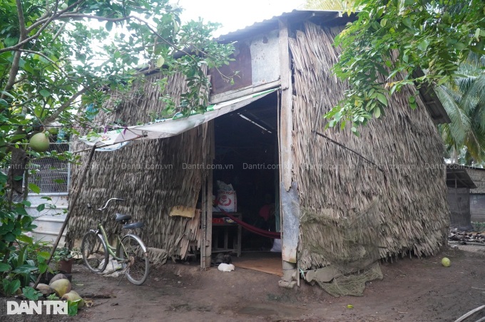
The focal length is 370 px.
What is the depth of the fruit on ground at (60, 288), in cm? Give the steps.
Edges: (54, 291), (69, 281)
True span ~ 16.8 cm
Span in the image = sqrt((69 - 54)**2 + (291 - 281)**2) = 18 px
Depth = focal length * true span / span in the image = 370 * 16.8 / 18 = 345.3 cm
